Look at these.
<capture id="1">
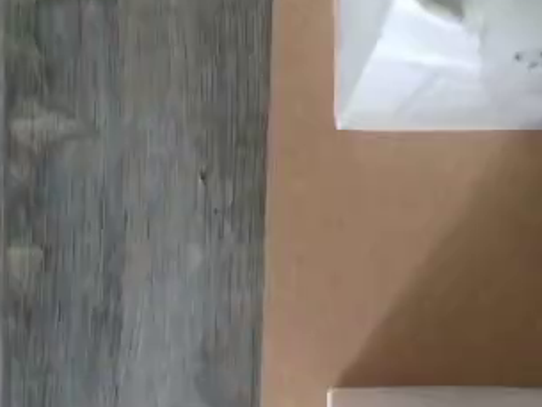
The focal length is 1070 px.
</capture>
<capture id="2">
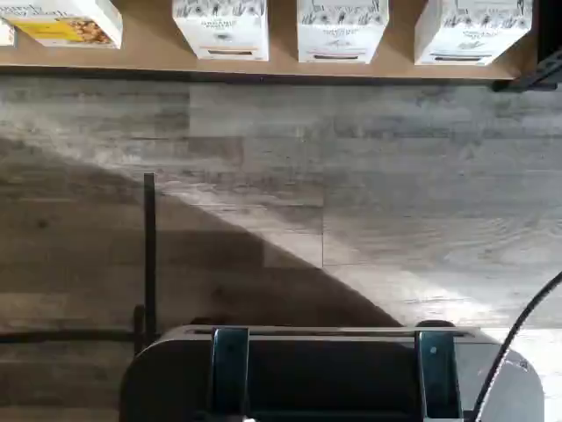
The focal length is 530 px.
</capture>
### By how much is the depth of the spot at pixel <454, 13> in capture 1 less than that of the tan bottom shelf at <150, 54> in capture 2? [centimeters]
77.3 cm

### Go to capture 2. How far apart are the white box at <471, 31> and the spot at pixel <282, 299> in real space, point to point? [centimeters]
53.2 cm

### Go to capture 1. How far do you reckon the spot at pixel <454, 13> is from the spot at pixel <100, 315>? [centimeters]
26.9 cm

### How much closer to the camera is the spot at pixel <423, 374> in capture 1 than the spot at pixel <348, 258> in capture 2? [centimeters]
65.4 cm

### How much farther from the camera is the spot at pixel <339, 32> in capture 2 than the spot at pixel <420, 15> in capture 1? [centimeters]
60.7 cm

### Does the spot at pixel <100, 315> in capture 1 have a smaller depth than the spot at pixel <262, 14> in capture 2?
Yes

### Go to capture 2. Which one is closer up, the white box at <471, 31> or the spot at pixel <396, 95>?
The white box at <471, 31>

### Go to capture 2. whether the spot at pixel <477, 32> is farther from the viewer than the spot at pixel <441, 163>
No

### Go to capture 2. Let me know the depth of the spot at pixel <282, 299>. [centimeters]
95.9 cm

